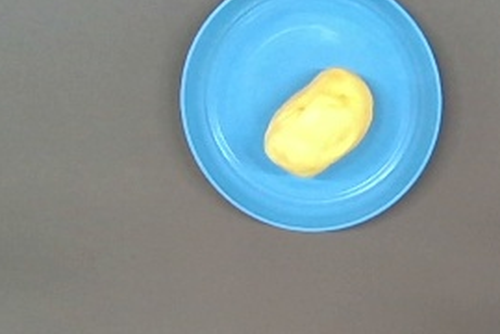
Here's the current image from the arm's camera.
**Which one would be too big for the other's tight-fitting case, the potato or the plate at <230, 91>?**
The plate

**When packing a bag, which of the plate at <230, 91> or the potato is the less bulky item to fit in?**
The potato

